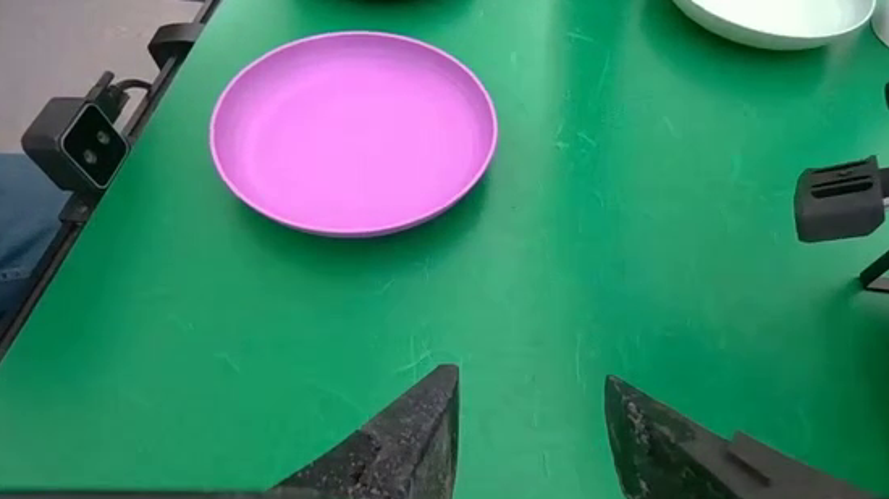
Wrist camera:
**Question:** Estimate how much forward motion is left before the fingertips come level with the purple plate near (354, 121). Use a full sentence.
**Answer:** Along the tool axis, the purple plate near (354, 121) sits beyond the tool tip by 30.3cm.

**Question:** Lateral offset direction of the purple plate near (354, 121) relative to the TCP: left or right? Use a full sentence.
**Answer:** Compared with the jaws, the purple plate near (354, 121) is off to the left.

